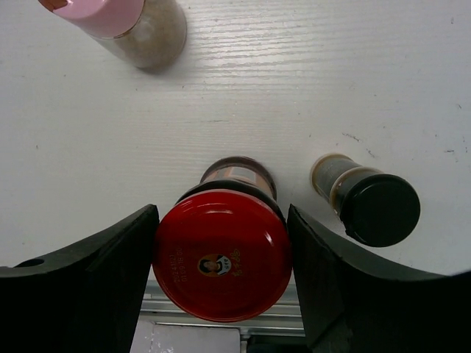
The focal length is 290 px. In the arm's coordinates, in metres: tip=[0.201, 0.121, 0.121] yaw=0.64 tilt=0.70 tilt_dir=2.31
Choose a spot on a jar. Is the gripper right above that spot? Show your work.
Jar: at (221, 264)
Where the gripper would land: (223, 212)
Offset right in the image ≈ 0.003 m
Offset up in the image ≈ -0.015 m
Image right, in the arm's axes = (cos(yaw), sin(yaw)) = (cos(0.64), sin(0.64)) = (0.802, 0.597)
Image up, in the arm's axes = (-sin(yaw), cos(yaw)) = (-0.597, 0.802)
Move = offset right × image right + offset up × image up = 0.003 × (0.802, 0.597) + (-0.015) × (-0.597, 0.802) = (0.011, -0.010) m
Goal = tip + move = (0.201, 0.121) + (0.011, -0.010) = (0.212, 0.111) m
Distance to move = √(0.011² + (-0.010)²) = 0.015 m
Lined up (within 0.02 m)? 0.015 < 0.02, so yes
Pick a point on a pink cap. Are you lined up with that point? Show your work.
Pink cap: at (105, 18)
Where the gripper would land: (223, 212)
Offset right in the image ≈ -0.062 m
Offset up in the image ≈ 0.098 m
Image right, in the arm's axes = (cos(yaw), sin(yaw)) = (cos(0.64), sin(0.64)) = (0.802, 0.597)
Image up, in the arm's axes = (-sin(yaw), cos(yaw)) = (-0.597, 0.802)
Move = offset right × image right + offset up × image up = -0.062 × (0.802, 0.597) + 0.098 × (-0.597, 0.802) = (-0.108, 0.042) m
Goal = tip + move = (0.201, 0.121) + (-0.108, 0.042) = (0.093, 0.163) m
Distance to move = √((-0.108)² + 0.042²) = 0.116 m
Lined up (within 0.02 m)? 0.116 ≥ 0.02, so no
